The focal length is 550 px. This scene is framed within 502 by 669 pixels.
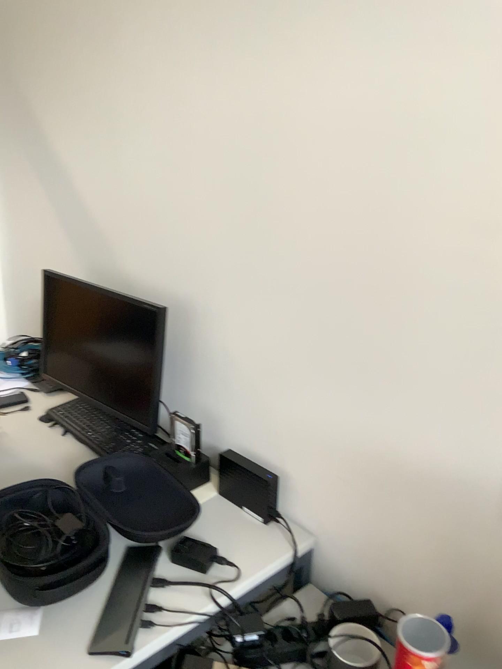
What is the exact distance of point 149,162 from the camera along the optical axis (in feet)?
5.07

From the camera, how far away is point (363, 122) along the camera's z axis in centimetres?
101

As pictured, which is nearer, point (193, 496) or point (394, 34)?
point (394, 34)

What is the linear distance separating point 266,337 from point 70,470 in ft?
2.22

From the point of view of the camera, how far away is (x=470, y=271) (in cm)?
91

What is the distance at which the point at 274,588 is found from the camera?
1519mm

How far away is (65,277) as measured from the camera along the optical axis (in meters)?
1.83

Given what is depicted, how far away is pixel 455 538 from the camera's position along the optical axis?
103cm

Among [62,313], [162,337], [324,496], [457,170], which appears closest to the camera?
[457,170]

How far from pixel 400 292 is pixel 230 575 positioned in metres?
0.68

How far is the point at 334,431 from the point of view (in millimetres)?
1206

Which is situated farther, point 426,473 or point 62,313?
point 62,313

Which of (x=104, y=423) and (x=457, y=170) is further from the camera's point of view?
(x=104, y=423)

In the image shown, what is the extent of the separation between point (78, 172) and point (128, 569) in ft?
4.20

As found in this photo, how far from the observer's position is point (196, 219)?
1.44m

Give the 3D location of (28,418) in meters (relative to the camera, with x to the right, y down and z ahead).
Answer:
(-0.71, 0.29, 1.78)

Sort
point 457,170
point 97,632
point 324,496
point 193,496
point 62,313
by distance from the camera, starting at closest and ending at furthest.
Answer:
point 457,170 → point 97,632 → point 324,496 → point 193,496 → point 62,313

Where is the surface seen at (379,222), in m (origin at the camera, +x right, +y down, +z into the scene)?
(0.24, -0.19, 1.03)

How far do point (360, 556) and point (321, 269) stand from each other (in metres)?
0.63

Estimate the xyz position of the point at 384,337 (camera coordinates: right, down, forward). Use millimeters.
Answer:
(258, 19, 1064)

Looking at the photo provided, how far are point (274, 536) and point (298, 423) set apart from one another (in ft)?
0.89

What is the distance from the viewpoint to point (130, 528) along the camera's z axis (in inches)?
49.7

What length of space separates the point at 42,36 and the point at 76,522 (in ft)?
5.23
